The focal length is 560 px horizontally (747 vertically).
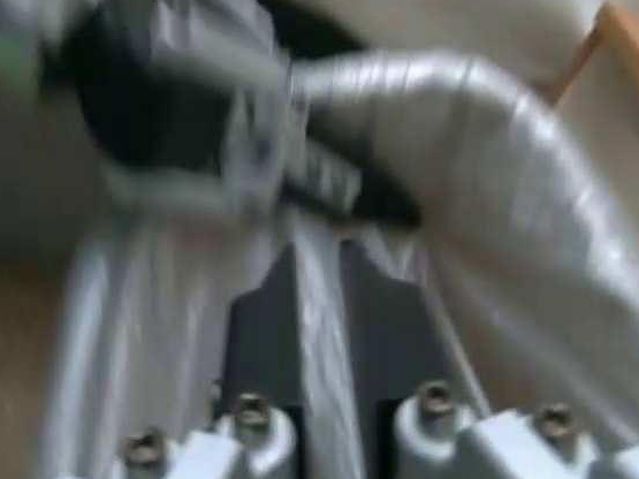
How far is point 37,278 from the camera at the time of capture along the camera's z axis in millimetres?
574

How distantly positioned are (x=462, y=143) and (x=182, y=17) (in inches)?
3.53

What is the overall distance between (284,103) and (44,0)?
0.069 metres

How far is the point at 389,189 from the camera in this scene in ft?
0.634

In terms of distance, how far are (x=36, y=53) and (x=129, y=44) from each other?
0.028 meters

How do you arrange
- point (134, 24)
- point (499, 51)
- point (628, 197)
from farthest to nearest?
1. point (499, 51)
2. point (628, 197)
3. point (134, 24)

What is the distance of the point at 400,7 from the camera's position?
1.410ft

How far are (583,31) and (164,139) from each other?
44.9cm

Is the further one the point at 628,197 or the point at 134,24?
the point at 628,197

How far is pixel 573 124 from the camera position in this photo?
428 mm

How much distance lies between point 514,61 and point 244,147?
402 mm

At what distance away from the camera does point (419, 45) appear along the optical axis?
472 mm

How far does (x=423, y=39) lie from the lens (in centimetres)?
46.7

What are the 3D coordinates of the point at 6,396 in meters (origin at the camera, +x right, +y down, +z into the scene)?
(-0.292, 0.110, 0.502)

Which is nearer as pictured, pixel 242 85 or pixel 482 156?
pixel 242 85

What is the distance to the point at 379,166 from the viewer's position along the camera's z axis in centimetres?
19.1

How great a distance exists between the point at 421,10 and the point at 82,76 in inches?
13.55

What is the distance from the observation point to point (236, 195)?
17.1 centimetres

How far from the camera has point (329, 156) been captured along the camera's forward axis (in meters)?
0.184

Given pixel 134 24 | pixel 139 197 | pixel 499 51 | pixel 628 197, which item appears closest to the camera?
pixel 134 24

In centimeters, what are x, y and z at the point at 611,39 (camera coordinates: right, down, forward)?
(19.7, -10.2, 39.0)

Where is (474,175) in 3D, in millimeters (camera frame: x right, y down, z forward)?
(49, -15, 181)

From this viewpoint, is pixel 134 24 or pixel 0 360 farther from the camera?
pixel 0 360
